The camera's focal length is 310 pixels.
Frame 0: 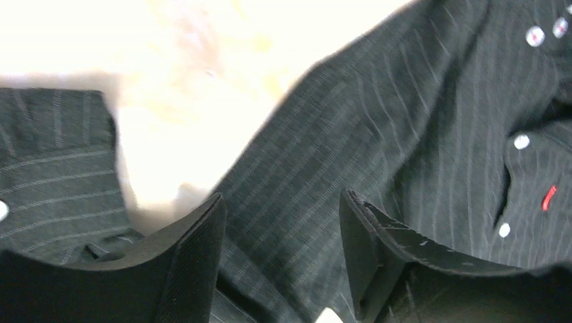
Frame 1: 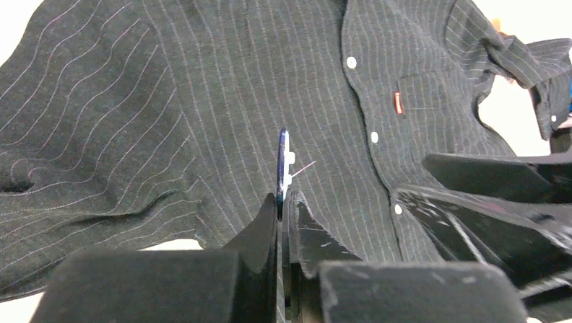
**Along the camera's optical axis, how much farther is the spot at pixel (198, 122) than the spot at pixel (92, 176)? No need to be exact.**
about 4 cm

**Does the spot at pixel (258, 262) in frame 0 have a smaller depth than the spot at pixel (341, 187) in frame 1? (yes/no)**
yes

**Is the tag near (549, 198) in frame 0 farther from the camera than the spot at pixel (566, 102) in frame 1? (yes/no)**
no

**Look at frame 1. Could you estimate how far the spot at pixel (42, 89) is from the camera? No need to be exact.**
about 19 cm

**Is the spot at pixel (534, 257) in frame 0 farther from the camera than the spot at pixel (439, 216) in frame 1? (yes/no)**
yes

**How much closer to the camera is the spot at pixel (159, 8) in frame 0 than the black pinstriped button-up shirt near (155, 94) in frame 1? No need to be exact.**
6 cm

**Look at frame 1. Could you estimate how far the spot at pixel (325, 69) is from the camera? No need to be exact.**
about 30 cm

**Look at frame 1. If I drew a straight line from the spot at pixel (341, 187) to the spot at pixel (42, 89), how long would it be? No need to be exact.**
about 25 cm

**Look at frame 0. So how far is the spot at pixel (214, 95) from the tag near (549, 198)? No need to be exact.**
about 32 cm

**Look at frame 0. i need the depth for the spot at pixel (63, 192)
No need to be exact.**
about 17 cm

